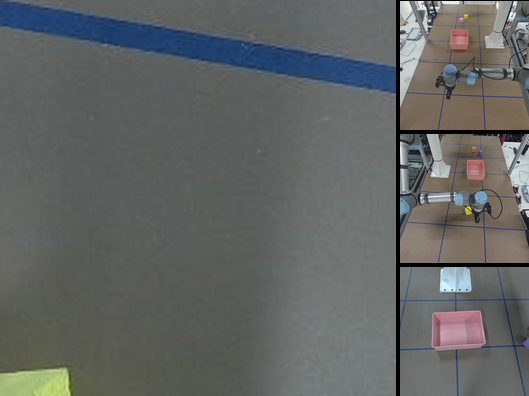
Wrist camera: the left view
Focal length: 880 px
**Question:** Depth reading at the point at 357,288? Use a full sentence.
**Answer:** From where the picture was taken, the point at 357,288 is about 13.5 inches away.

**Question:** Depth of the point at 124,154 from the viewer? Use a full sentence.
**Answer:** The camera is separated from the point at 124,154 by 13.9 inches.

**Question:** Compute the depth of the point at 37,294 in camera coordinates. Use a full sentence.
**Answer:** The camera's distance to the point at 37,294 comes out to 14.3 inches.

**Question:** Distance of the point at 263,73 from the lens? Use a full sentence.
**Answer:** In this image, the depth of the point at 263,73 is roughly 13.5 inches.

